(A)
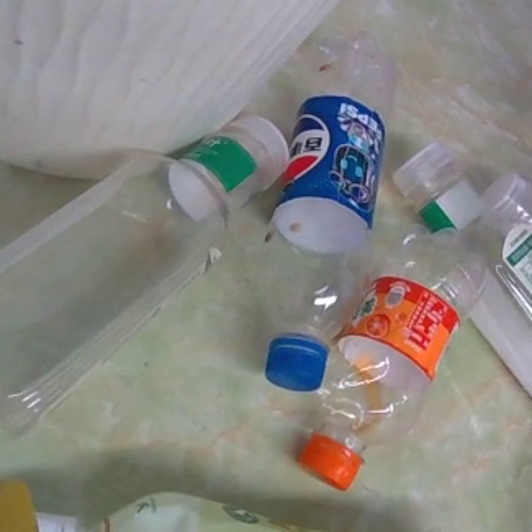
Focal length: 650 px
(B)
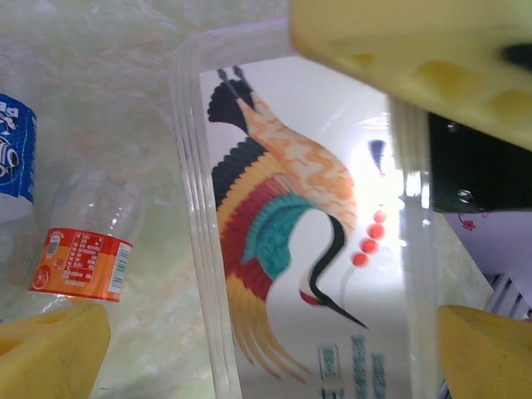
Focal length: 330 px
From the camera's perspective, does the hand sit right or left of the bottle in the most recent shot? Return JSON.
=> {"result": "right"}
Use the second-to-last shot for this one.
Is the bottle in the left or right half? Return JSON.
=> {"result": "left"}
